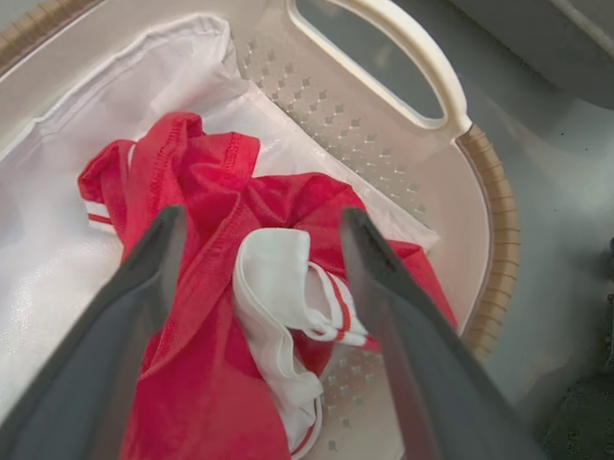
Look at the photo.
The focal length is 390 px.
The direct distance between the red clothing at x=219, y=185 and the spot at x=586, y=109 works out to 43.5 centimetres.
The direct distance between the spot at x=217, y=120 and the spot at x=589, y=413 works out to 33.2 centimetres.
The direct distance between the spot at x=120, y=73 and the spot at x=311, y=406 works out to 20.1 centimetres.
